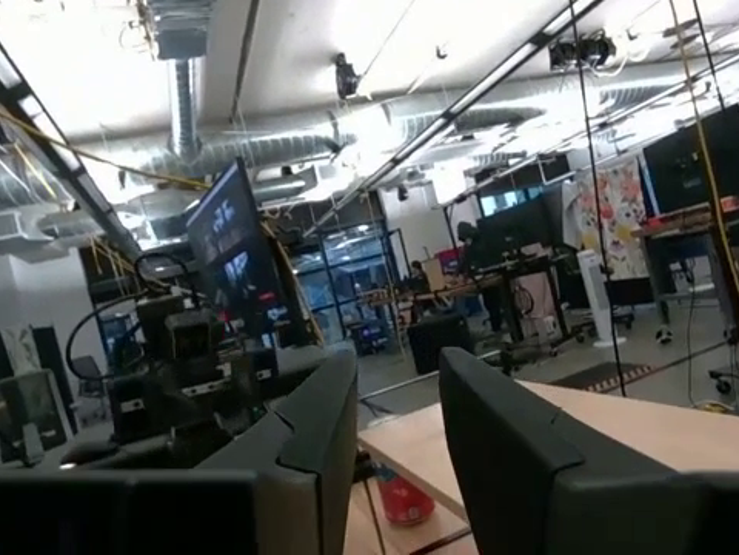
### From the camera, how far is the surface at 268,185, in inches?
approximately 212.9 inches

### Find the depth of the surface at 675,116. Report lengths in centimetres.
approximately 556.6 centimetres

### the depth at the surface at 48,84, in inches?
approximately 127.2 inches

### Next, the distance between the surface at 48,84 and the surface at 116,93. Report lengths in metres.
approximately 0.428 metres

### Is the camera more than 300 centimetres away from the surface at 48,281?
yes

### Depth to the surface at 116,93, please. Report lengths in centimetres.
approximately 353.2 centimetres

